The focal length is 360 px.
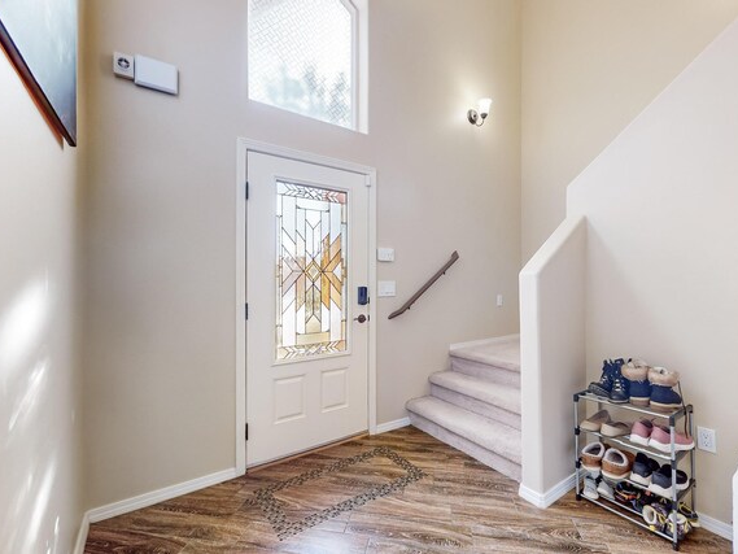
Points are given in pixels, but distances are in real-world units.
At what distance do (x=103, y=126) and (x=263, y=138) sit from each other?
0.84 meters

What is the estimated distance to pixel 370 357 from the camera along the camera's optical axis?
2.84 m

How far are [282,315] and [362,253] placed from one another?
772 mm

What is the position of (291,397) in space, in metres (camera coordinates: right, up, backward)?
(-0.53, -0.84, -2.50)

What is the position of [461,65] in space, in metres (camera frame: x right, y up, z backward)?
(0.89, 2.03, -3.40)

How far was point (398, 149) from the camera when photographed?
3.01m

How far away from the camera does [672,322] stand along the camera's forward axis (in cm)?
184

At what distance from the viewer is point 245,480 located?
7.35 feet

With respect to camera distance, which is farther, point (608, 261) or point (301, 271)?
point (301, 271)

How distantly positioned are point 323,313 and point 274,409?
726 millimetres

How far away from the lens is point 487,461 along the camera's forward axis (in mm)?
2381

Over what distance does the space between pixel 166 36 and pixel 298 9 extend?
1073 millimetres

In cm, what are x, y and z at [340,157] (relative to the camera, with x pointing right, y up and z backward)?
(-21, 89, -269)

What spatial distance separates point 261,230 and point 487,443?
6.71 ft

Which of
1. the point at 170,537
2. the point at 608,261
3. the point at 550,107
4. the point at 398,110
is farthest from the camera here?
the point at 550,107

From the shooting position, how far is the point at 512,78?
12.6 feet

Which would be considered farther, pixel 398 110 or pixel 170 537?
pixel 398 110

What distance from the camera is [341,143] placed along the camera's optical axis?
8.86 feet

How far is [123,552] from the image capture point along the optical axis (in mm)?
1696

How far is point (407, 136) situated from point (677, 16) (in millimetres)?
2416

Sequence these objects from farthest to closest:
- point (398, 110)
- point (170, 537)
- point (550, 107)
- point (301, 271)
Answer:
1. point (550, 107)
2. point (398, 110)
3. point (301, 271)
4. point (170, 537)

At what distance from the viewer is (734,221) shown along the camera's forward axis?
5.32 ft

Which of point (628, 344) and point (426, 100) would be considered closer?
point (628, 344)
